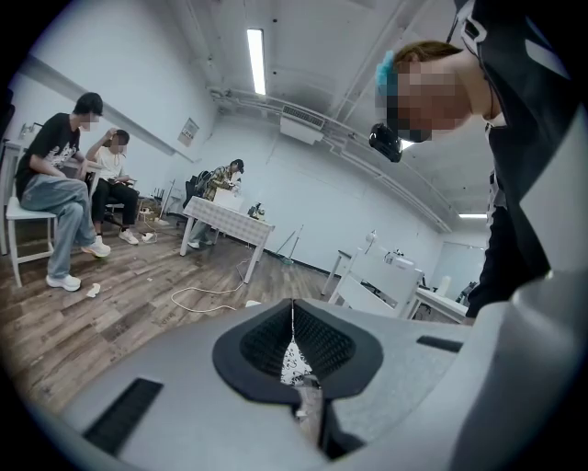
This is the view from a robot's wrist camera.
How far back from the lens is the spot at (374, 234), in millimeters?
1479 mm

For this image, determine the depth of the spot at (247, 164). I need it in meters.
3.095 m

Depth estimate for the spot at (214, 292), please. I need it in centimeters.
115.1 cm

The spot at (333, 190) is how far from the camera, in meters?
3.355 m

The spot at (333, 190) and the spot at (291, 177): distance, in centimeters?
109.5 cm

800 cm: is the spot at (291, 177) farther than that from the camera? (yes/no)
No

